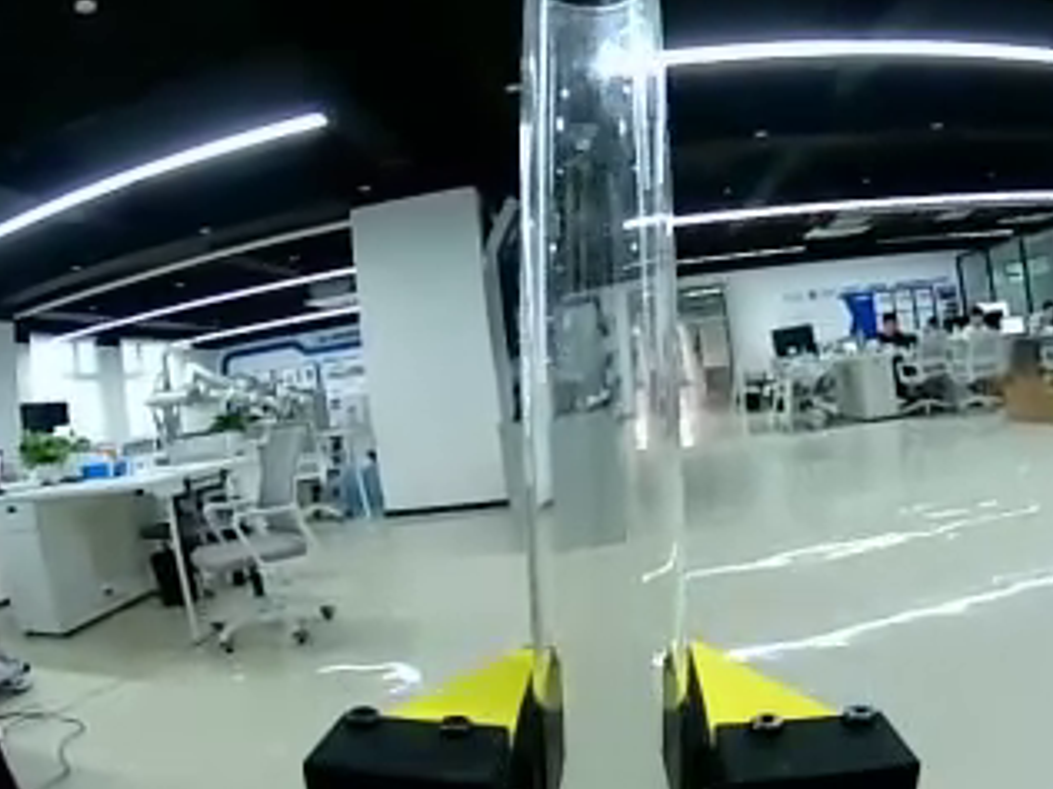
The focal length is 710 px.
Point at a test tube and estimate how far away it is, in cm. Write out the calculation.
Location: (598, 231)
Edge pixels: (532, 506), (682, 505)
Apparent size = √((682 - 532)² + (506 - 505)²) = 150 px
Actual size ≈ 2.0 cm
Depth = focal length · actual size / apparent size = 710 · 2.0 / 150 = 9.5 cm
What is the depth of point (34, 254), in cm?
415.9
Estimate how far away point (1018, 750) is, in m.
1.325
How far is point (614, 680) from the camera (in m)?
0.093
